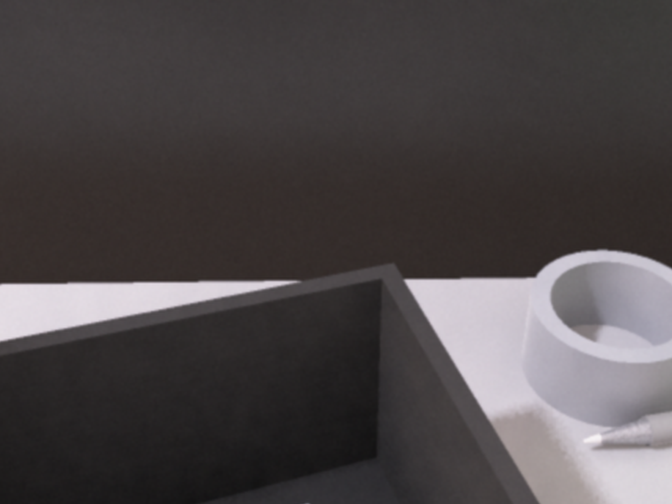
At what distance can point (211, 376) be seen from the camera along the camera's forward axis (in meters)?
0.465

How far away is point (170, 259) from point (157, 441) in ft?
1.030

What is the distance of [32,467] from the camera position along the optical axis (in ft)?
1.520

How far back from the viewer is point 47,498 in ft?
1.565

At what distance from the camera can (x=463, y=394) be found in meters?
0.404

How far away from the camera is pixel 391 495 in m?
0.513

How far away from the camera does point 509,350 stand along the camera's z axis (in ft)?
1.977

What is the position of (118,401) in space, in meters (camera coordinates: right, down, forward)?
(-0.093, 0.064, 0.457)

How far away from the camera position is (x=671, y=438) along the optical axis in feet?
1.751

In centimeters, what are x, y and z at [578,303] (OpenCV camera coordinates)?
(14.4, 3.1, 60.9)

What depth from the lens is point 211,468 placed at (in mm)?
499

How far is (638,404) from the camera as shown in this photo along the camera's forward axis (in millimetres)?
541

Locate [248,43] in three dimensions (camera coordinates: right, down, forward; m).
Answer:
(-0.055, -0.133, 0.678)
